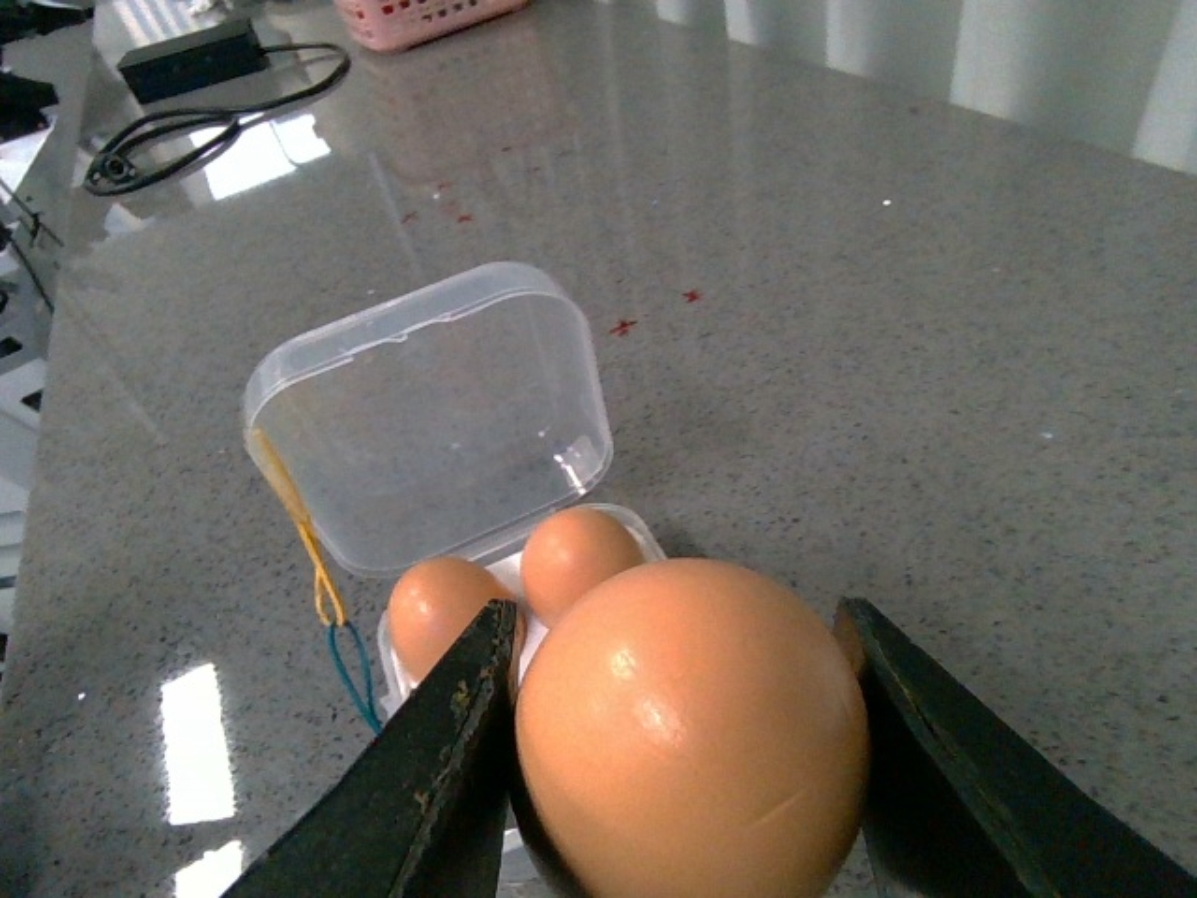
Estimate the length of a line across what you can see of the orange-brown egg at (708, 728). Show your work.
Real span ≈ 3.6 cm
Opposite edges: (517, 728), (866, 728)
Apparent span = 866 − 517 = 349 px
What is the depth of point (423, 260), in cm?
52.3
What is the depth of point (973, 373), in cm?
33.5
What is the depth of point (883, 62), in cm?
59.0
